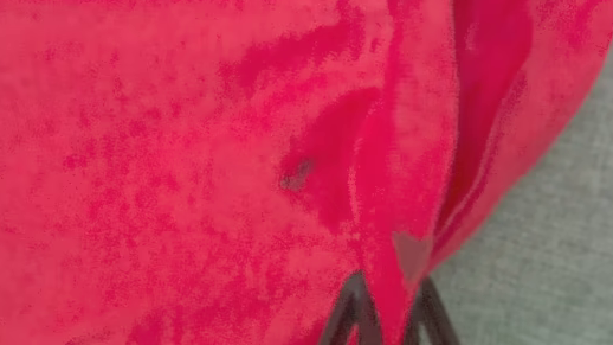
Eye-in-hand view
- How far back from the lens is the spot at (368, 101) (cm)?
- about 10.2 centimeters
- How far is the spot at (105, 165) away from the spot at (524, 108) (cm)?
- about 7.6 centimeters
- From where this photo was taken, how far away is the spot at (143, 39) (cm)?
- about 11.1 centimeters
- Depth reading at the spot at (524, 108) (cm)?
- about 9.8 centimeters
